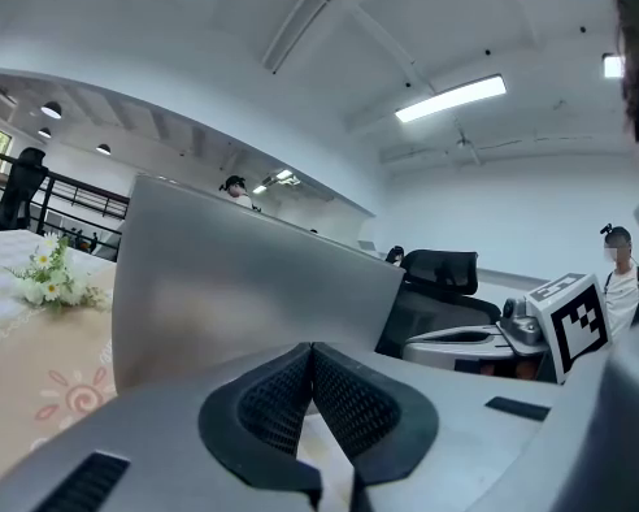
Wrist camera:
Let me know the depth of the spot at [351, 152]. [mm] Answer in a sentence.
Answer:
In this image, the depth of the spot at [351, 152] is roughly 3589 millimeters.
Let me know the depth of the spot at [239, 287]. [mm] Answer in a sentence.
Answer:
In this image, the depth of the spot at [239, 287] is roughly 165 millimeters.
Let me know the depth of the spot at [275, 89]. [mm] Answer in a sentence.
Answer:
In this image, the depth of the spot at [275, 89] is roughly 2544 millimeters.
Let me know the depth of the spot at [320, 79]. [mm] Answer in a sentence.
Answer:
In this image, the depth of the spot at [320, 79] is roughly 2547 millimeters.
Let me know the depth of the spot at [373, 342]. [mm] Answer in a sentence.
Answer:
In this image, the depth of the spot at [373, 342] is roughly 276 millimeters.
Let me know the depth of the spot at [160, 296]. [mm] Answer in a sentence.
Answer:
In this image, the depth of the spot at [160, 296] is roughly 133 millimeters.
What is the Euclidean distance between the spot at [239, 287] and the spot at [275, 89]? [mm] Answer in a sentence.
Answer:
Measured in 3D, the distance from the spot at [239, 287] to the spot at [275, 89] is 3678 millimeters.
